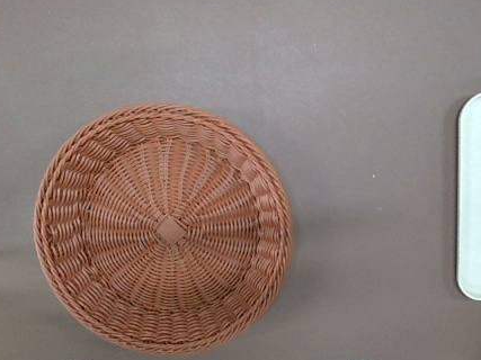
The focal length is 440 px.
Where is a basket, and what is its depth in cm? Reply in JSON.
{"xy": [163, 245], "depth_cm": 54.2}
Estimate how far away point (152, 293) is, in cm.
55.3
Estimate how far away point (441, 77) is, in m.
0.522
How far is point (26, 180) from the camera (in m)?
0.534
